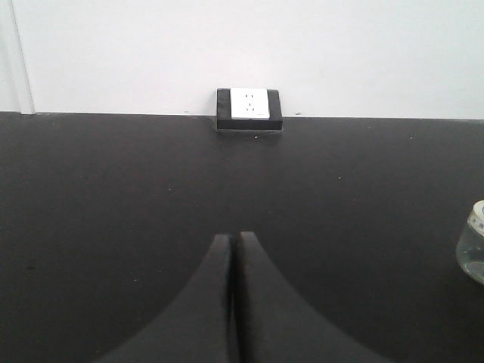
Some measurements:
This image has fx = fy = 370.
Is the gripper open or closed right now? The gripper looks closed, with its fingers together.
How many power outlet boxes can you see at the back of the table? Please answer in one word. One
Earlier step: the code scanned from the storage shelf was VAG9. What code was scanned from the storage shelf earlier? The code scanned from the storage shelf was VAG9.
my fingertips and the glassware located at (473, 249): how far apart? I'd put it at 416 millimetres.
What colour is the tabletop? The tabletop is black.
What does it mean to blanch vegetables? Boil briefly, then cool in ice water
